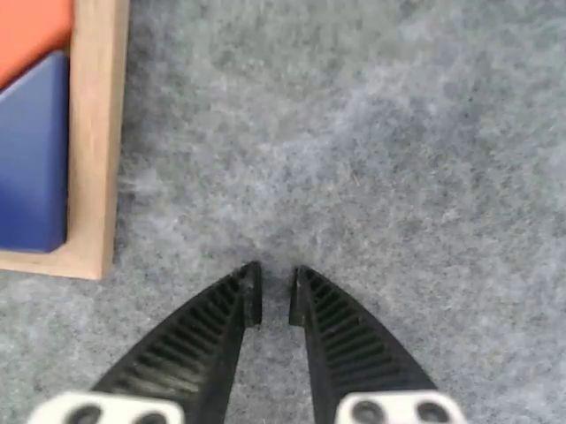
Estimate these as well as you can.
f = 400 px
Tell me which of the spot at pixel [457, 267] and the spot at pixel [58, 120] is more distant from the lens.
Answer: spot at pixel [457, 267]
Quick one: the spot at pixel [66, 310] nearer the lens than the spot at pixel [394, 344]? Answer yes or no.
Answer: no
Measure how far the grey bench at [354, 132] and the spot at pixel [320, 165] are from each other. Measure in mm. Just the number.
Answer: 13
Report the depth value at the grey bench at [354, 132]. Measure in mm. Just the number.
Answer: 109
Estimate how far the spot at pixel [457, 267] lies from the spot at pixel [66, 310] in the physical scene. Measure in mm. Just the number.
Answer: 117
